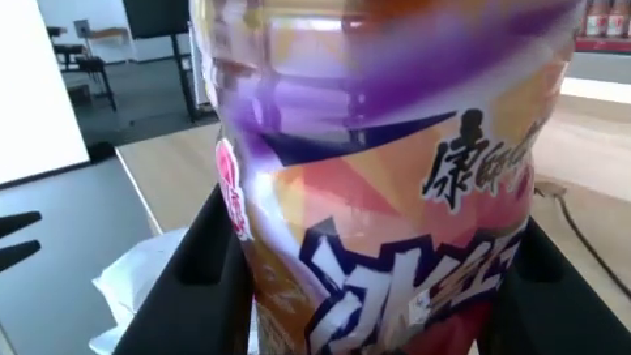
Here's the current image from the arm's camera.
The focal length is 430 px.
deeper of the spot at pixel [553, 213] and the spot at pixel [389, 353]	The spot at pixel [553, 213]
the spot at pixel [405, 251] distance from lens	70 millimeters
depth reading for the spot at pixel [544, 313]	75 millimeters
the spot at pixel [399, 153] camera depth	62 millimeters
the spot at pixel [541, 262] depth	88 millimeters
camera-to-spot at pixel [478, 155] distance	65 millimeters
